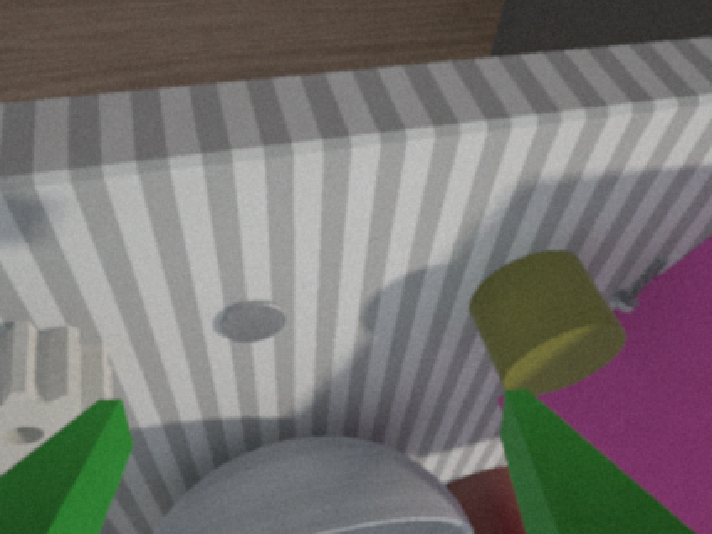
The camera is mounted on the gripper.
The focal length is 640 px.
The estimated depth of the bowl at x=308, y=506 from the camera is twenty-two centimetres.
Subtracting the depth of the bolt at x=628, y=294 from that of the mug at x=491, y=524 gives twelve centimetres.
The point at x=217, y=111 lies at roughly sixteen centimetres from the camera.
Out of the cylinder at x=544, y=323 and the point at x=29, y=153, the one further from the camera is the cylinder at x=544, y=323.
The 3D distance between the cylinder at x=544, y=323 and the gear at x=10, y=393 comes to fifteen centimetres.
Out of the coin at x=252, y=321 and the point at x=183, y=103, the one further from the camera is the coin at x=252, y=321.
